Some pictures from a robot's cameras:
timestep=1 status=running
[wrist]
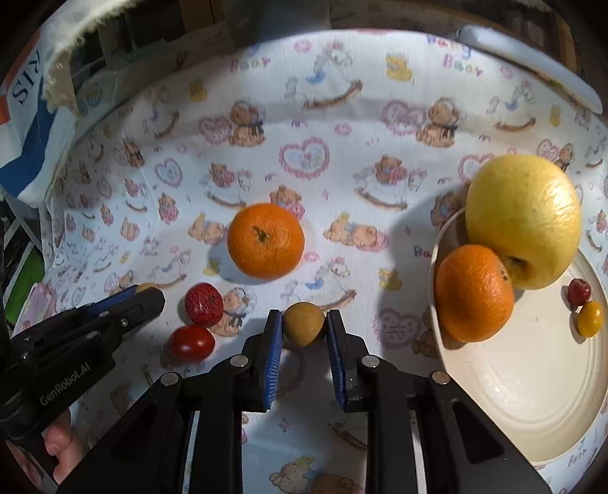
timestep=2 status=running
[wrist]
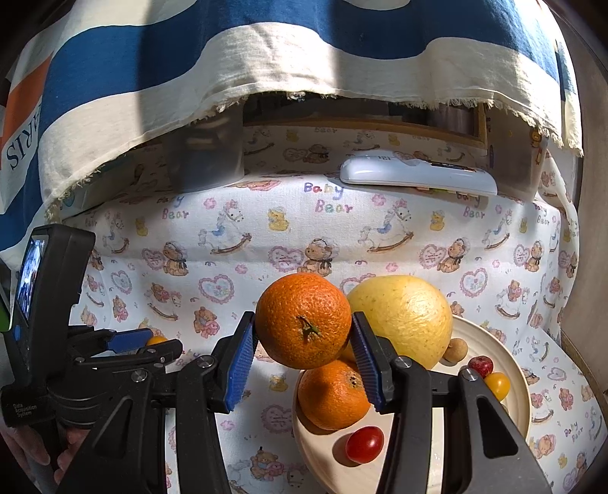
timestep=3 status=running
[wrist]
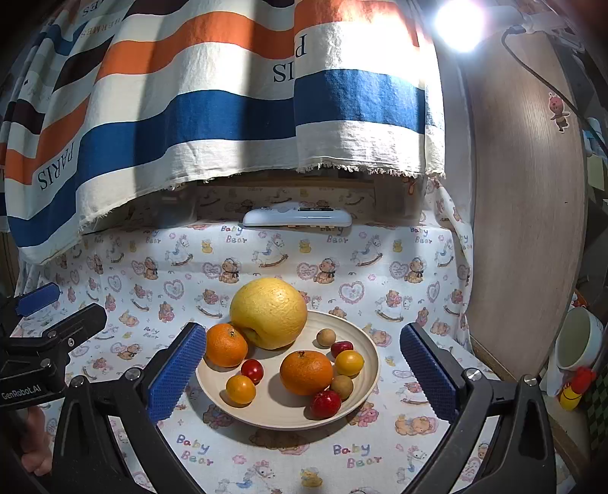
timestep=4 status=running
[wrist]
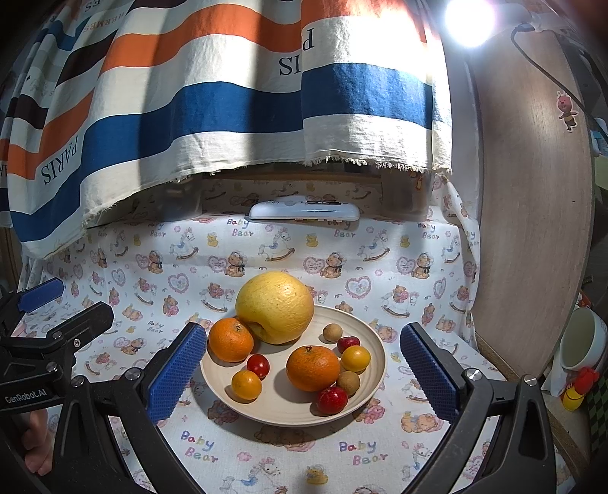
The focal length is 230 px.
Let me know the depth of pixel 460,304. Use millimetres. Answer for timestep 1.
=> 87 mm
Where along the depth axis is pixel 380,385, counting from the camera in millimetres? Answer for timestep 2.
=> 68 mm
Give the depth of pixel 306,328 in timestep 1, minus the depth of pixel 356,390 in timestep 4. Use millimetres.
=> -77 mm
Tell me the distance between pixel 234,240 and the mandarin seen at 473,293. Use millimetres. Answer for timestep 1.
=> 132 mm
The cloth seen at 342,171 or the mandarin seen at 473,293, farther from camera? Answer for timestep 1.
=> the cloth
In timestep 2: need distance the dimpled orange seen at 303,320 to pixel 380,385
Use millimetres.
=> 45 mm
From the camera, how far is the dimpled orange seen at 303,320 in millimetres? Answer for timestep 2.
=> 100 mm
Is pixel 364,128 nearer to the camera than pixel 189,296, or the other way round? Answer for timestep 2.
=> pixel 189,296
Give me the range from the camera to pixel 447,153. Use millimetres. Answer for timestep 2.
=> 253 mm
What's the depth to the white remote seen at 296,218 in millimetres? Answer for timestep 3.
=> 288 mm
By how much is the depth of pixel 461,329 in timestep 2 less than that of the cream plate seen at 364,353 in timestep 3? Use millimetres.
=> 62 mm
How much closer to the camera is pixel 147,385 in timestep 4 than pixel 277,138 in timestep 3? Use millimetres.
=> 259 mm
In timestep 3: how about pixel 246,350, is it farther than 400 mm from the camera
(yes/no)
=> no
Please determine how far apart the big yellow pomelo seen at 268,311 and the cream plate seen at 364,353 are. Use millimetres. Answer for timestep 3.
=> 120 mm
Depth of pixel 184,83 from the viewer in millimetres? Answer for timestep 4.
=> 187 mm
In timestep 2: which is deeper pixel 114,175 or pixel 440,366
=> pixel 114,175
